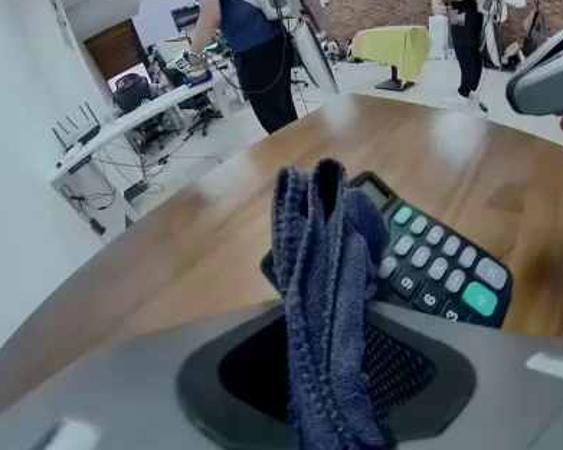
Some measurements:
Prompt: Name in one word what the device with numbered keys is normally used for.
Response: Calculating

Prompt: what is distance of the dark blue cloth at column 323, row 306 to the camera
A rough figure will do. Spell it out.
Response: eight centimetres

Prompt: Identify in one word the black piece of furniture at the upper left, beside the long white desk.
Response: Chair

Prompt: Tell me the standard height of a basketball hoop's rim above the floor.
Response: A standard basketball rim is 10 feet, or about 3.05 metres, above the floor.

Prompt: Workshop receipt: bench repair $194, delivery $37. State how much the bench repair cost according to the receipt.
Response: The bench repair cost $194.

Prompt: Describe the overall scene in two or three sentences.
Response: A dark blue cloth is held upright in front of the camera, with a black calculator behind it on a brown wooden table. In the background, two people stand in a bright room with a white desk, office chairs and a small table draped in yellow-green cloth. Part of the far wall is brick.

